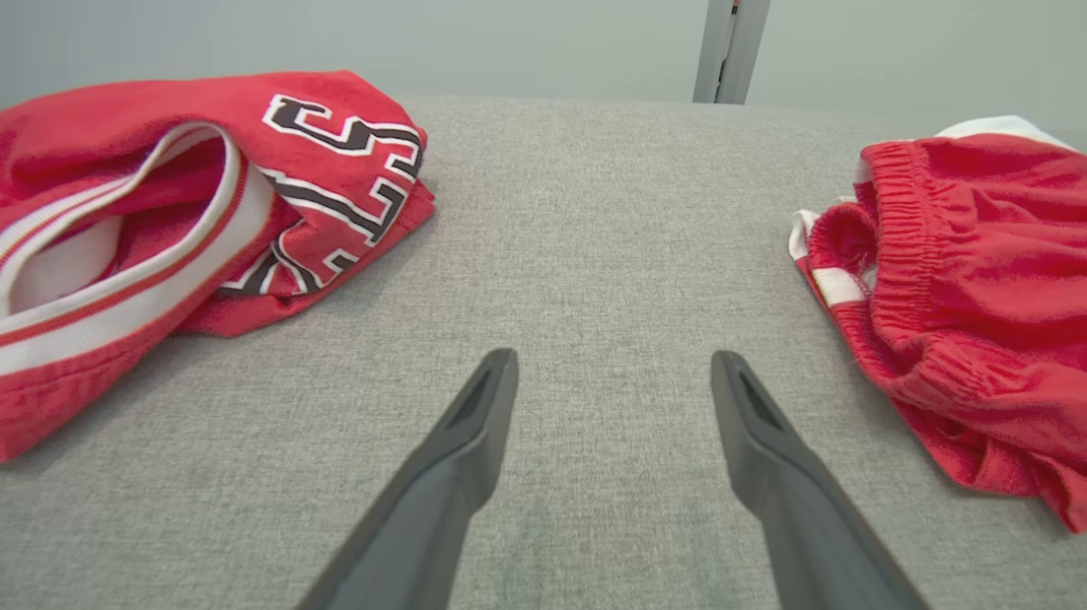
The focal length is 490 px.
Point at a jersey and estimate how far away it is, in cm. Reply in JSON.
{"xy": [167, 217], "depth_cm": 16.1}
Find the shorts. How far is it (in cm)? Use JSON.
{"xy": [1013, 285], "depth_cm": 16.2}
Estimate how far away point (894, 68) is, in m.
0.650
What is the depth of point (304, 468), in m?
0.145
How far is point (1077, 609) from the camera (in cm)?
13.2
